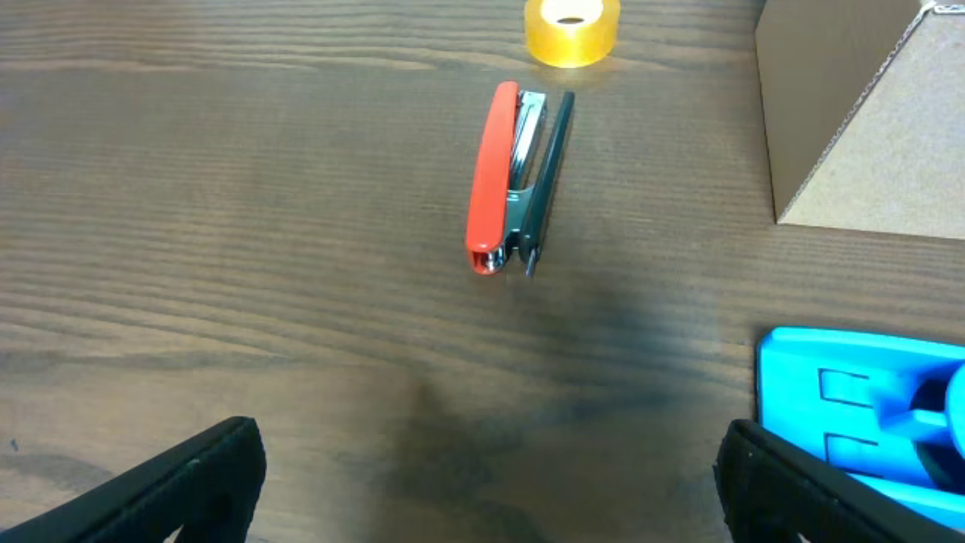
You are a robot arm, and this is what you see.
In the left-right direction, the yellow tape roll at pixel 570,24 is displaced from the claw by 1.7 inches right.
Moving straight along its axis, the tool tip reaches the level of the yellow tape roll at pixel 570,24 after 8.5 inches.
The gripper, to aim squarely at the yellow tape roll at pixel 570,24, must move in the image up.
